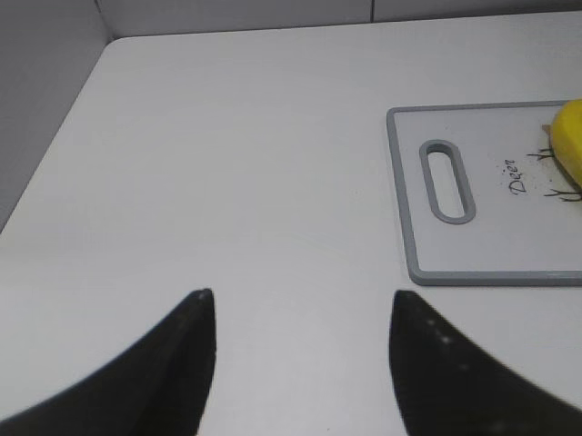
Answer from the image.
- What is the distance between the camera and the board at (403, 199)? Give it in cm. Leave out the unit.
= 42.5
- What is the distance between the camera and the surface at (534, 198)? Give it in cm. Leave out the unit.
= 41.3
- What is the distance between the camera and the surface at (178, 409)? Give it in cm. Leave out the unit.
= 9.0
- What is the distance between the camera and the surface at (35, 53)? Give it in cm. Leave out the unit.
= 50.5
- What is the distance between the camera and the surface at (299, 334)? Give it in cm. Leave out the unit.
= 35.1
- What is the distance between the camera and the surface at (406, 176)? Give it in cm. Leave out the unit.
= 44.3
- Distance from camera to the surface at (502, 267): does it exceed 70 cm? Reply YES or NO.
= NO
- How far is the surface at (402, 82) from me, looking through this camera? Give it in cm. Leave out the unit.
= 55.1
